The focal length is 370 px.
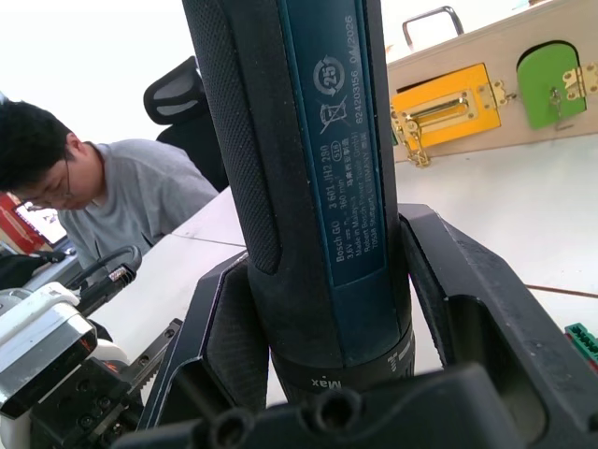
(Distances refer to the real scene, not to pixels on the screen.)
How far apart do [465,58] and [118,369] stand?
0.351 metres

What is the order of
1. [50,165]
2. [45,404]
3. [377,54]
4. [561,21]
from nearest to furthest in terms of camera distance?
[377,54], [45,404], [561,21], [50,165]

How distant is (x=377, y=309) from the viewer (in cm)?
7.5

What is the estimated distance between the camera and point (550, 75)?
298mm

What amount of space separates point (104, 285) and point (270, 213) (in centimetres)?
11.5

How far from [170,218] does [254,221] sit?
0.907 meters

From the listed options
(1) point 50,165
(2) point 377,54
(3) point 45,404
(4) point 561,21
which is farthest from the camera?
(1) point 50,165

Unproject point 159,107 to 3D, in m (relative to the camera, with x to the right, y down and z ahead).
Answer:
(-0.413, -0.338, 1.073)

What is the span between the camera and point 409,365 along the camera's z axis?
8.7cm

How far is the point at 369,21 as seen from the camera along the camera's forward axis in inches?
2.38

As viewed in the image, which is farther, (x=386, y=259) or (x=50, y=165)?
(x=50, y=165)

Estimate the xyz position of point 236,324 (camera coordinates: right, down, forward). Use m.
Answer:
(-0.013, 0.021, 0.074)

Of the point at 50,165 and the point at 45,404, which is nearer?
the point at 45,404

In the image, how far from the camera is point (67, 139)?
0.821m

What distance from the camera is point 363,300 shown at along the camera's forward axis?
7.2 cm

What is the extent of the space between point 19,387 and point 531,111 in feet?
1.312

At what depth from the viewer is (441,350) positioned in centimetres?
6.3

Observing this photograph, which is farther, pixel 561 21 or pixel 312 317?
pixel 561 21

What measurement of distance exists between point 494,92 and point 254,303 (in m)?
0.341

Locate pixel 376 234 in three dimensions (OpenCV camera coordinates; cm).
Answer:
(1.5, 0.2, 7.0)

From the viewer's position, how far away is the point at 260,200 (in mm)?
65

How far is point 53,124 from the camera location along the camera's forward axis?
0.797 m

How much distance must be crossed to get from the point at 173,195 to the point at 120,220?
156 mm
